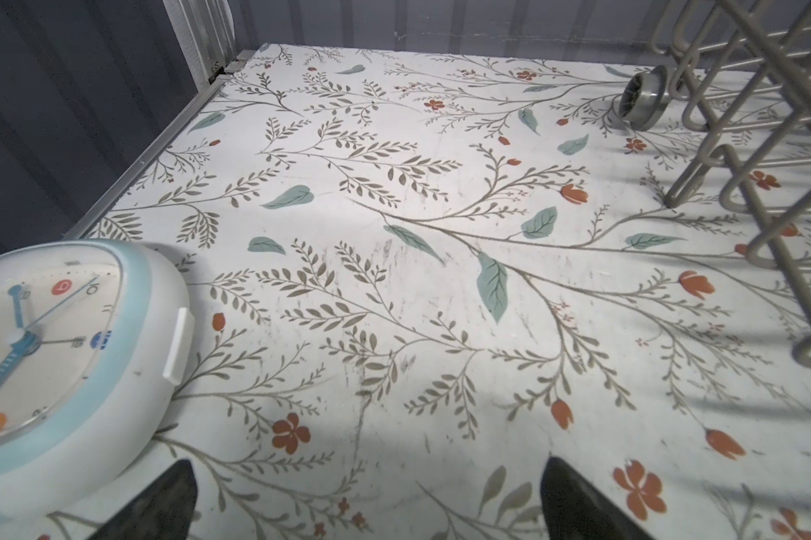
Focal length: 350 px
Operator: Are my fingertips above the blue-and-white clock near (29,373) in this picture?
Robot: no
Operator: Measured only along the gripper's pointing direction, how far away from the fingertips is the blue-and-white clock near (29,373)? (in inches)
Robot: 1.4in
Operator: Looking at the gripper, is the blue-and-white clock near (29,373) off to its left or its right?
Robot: left
